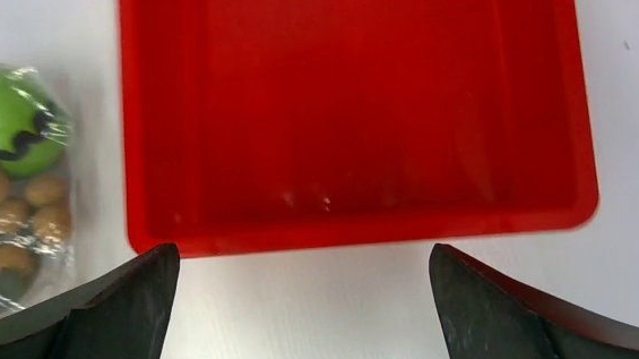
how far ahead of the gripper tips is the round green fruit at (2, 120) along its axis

15cm

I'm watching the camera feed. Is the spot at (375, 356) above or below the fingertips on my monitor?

below

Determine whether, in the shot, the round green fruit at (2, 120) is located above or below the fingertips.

above

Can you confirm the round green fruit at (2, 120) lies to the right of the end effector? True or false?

false

